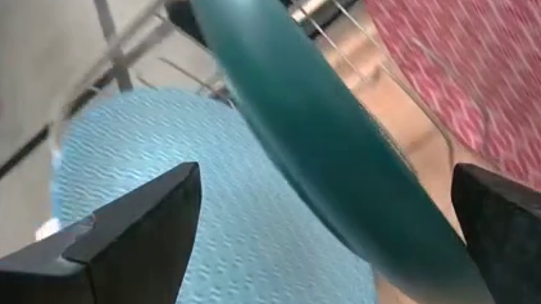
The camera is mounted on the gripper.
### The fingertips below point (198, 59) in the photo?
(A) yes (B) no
(A)

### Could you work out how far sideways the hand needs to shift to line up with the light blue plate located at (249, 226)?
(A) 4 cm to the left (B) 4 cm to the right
(A)

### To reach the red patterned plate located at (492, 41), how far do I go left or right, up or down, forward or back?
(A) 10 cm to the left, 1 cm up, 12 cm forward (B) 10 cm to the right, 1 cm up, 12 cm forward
(B)

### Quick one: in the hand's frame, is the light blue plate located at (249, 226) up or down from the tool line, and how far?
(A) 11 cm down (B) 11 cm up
(A)

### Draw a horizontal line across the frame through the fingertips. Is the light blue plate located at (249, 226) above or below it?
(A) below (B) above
(A)

